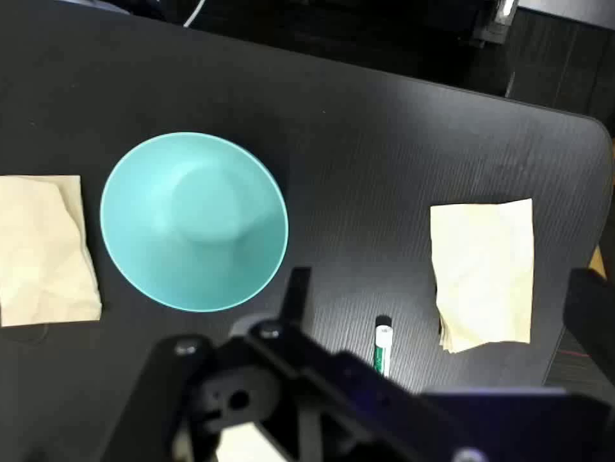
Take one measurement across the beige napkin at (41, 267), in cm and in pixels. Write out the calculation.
True span ≈ 16.2 cm
Edge pixels: (26, 176), (51, 322)
Span in the image = √((51 - 26)² + (322 - 176)²) = 148 px
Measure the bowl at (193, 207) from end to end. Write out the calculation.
True span ≈ 16.6 cm
Edge pixels: (100, 222), (287, 222)
Span in the image = 287 - 100 = 187 px
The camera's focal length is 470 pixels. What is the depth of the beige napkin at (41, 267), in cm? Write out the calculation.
Depth = focal length · true span / span in the image = 470 · 16.2 / 148 = 51.4 cm
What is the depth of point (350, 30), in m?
1.192
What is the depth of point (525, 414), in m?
0.090
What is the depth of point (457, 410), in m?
0.088
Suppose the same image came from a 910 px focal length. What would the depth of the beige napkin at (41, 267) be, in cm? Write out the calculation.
Depth = focal length · true span / span in the image = 910 · 16.2 / 148 = 99.6 cm
